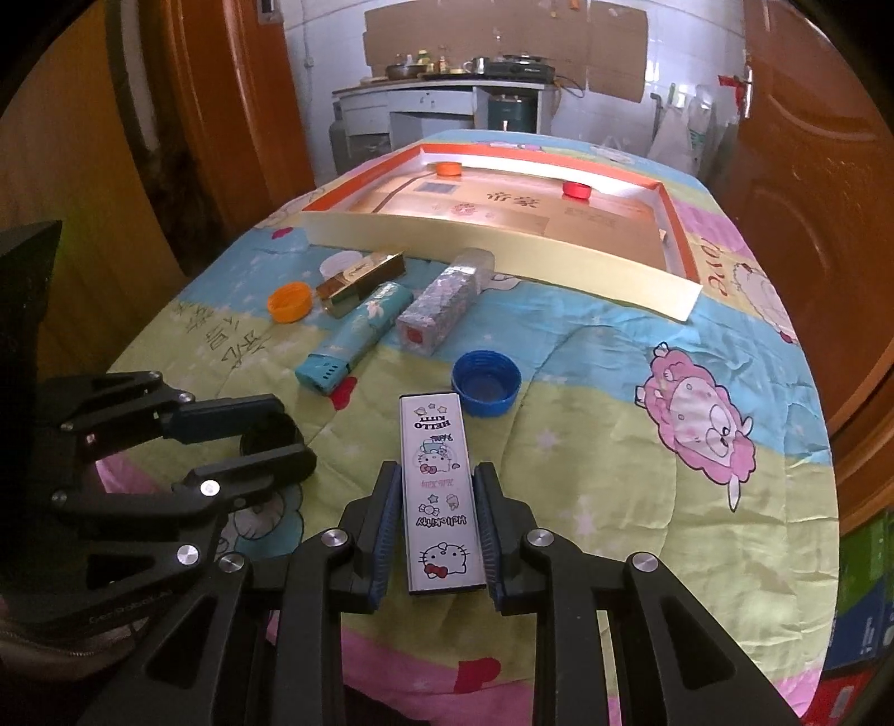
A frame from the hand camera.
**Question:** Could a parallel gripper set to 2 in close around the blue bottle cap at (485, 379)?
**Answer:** yes

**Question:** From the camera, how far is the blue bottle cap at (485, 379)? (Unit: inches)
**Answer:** 6.3

